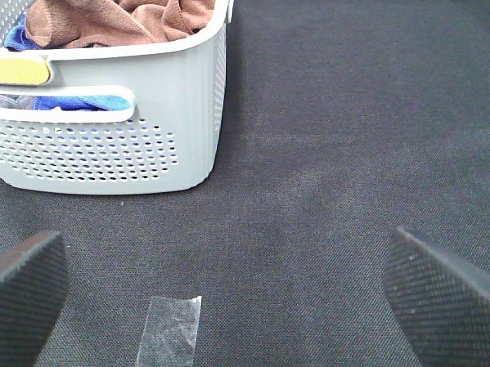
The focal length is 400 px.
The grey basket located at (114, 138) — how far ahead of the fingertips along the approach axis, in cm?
22.6 cm
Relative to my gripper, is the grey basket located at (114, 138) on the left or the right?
Left
